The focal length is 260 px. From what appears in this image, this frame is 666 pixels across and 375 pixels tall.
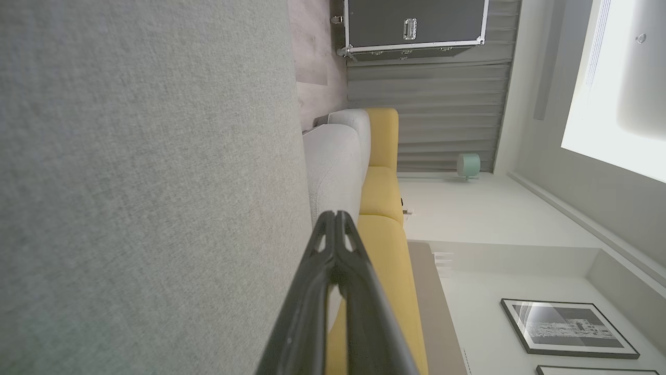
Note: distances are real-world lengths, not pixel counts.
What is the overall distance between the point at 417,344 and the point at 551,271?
1737 mm

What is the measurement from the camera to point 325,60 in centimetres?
206.3

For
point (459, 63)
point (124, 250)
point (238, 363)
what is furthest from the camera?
point (459, 63)

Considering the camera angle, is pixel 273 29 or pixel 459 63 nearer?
pixel 273 29

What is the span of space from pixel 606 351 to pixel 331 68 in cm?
272.8

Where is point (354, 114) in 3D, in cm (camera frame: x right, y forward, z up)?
(15.1, 182.2, 60.3)

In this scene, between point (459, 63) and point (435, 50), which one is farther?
point (459, 63)

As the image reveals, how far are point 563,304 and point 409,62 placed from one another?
2.90m

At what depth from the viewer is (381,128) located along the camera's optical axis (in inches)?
106.00

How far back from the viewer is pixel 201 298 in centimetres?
15.2

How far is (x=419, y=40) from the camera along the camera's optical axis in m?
2.12

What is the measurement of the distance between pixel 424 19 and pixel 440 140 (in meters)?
1.71

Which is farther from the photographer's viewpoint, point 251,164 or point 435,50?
point 435,50

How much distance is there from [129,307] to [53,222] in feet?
0.16

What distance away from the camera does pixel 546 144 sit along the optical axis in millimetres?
2773

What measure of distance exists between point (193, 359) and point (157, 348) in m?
0.03

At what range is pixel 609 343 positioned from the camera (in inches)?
53.83

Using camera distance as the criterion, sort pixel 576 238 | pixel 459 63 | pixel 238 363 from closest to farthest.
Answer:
pixel 238 363
pixel 576 238
pixel 459 63

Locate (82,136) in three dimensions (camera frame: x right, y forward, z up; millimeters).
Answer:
(-92, 89, 23)

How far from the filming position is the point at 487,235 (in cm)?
201.9

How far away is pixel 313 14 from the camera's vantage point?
1.67 meters

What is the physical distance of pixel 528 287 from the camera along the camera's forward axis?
6.031 feet

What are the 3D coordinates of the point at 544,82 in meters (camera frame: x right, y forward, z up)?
(2.406, 2.794, 1.326)
